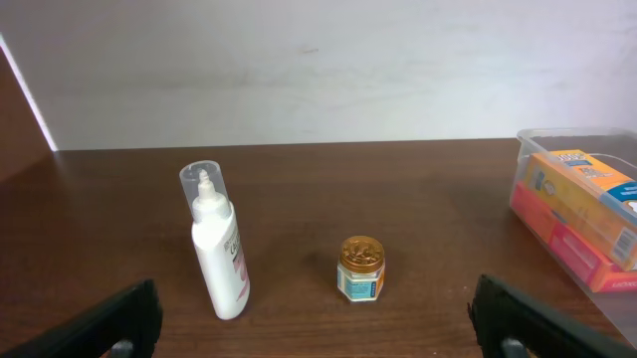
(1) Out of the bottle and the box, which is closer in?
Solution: It's the bottle.
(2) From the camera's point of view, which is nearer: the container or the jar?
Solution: The nearer one is the jar.
